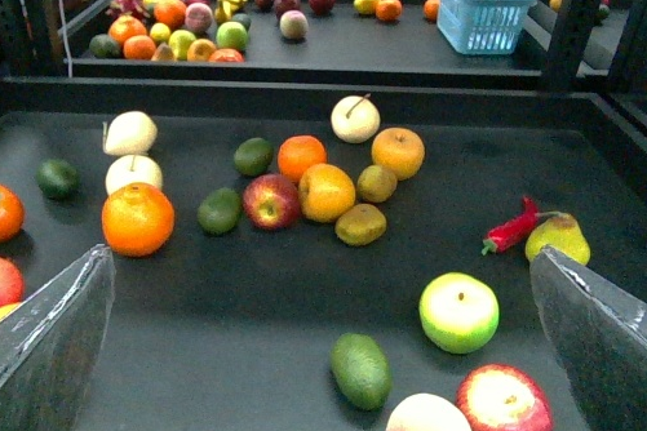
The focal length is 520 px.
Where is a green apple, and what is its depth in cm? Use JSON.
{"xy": [459, 310], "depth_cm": 53.7}
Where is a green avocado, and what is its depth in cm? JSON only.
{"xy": [362, 369], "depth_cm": 49.7}
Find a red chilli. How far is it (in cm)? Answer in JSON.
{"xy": [512, 225], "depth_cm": 70.7}
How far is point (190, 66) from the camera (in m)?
1.069
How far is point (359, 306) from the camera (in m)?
0.617
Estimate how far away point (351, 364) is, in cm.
50.3
